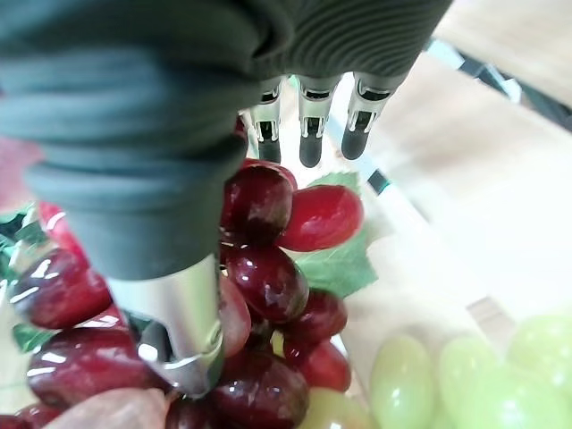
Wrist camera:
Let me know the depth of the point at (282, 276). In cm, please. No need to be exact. 11 cm
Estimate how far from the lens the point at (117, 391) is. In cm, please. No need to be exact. 9 cm
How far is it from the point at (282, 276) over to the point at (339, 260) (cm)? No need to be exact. 7 cm
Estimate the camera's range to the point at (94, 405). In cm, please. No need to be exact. 9 cm
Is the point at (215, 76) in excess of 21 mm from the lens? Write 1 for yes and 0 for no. 1
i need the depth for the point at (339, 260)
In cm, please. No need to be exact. 17 cm
